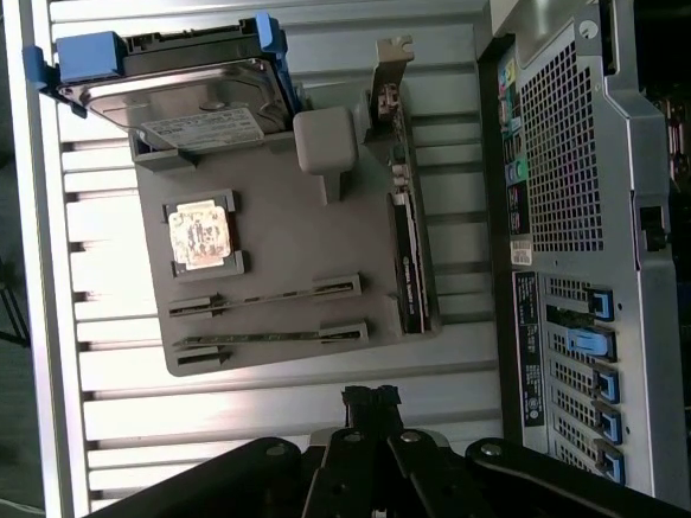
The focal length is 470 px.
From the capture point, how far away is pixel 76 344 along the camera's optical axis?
0.374 metres

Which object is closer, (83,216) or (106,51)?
(106,51)

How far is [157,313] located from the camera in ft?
1.198

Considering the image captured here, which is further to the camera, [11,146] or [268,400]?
[11,146]

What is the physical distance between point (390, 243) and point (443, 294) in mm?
61

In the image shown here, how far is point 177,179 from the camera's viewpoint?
0.360 m

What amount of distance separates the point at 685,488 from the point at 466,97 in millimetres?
289

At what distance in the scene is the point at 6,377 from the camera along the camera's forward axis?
4.061 ft

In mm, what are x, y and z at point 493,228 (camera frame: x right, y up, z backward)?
(113, 24, -355)

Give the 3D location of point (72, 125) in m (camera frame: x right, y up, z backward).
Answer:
(-0.218, 0.107, -0.370)

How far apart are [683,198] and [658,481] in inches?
9.38

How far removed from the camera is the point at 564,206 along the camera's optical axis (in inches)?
10.40

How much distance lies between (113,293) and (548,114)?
1.121 feet

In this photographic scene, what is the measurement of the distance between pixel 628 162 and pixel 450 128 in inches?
7.24

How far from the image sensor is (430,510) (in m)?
0.077

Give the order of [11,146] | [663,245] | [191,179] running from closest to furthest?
[663,245] < [191,179] < [11,146]

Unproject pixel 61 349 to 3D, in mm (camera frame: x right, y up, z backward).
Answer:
(-227, -72, -371)

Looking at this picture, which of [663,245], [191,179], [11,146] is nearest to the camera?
[663,245]

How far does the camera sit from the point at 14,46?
369 millimetres

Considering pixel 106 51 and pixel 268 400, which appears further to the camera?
pixel 268 400

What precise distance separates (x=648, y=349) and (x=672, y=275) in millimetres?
34

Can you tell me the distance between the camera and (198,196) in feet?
1.144

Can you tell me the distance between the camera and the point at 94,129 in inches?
14.58
